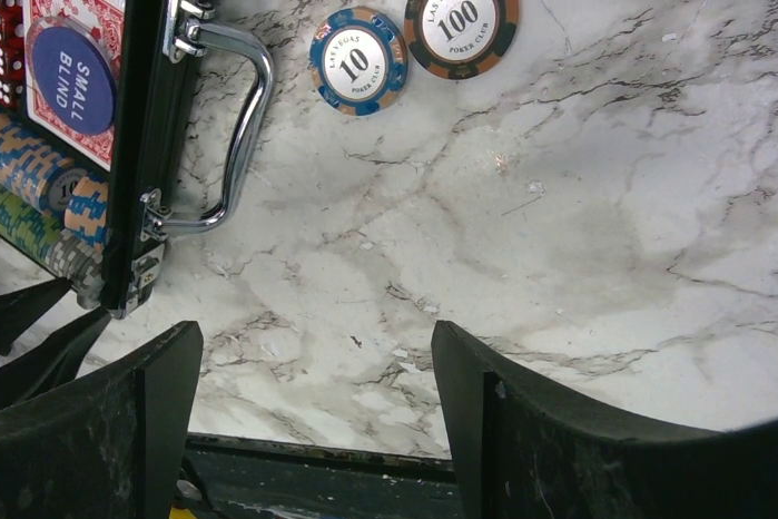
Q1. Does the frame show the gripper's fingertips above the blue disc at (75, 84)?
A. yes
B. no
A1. B.

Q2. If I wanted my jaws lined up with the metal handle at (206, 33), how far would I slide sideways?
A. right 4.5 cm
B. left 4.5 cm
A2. B.

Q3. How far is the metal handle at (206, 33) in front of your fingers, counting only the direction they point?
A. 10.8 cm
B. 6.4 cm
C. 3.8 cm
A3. A.

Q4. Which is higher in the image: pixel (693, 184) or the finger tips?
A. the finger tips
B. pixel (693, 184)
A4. B.

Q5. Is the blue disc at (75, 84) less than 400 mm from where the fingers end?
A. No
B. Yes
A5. B.

